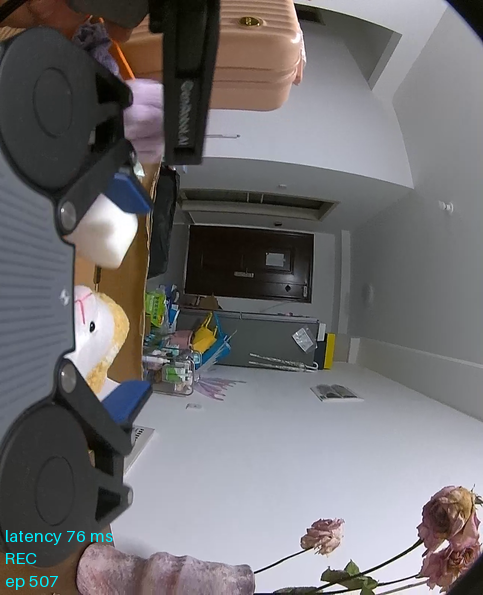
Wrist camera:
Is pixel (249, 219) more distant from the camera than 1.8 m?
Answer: yes
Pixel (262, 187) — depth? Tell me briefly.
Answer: Pixel (262, 187) lies at roughly 2.98 m from the camera.
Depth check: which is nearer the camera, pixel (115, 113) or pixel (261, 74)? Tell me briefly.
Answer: From the camera's viewpoint, the closer of pixel (115, 113) and pixel (261, 74) is pixel (115, 113).
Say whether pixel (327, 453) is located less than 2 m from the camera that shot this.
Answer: yes
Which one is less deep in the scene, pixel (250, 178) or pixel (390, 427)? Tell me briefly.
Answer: Of pixel (250, 178) and pixel (390, 427), the shallower in depth is pixel (390, 427).
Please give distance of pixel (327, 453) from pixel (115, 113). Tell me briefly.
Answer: The distance from pixel (327, 453) to pixel (115, 113) is 1.33 m.
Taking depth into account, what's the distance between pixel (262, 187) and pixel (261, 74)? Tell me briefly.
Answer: The real-world distance between pixel (262, 187) and pixel (261, 74) is approximately 2.96 m.
